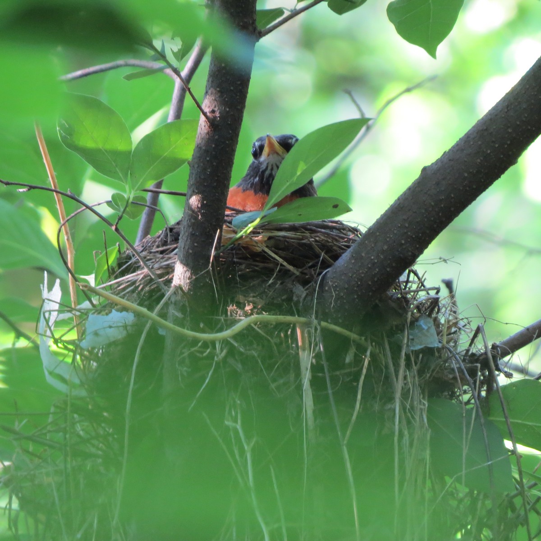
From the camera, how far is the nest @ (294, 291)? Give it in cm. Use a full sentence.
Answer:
Judging by eye, the nest @ (294, 291) is 48.5 centimetres from the camera.
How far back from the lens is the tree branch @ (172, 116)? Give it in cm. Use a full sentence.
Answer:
The camera depth at the tree branch @ (172, 116) is 58.7 centimetres.
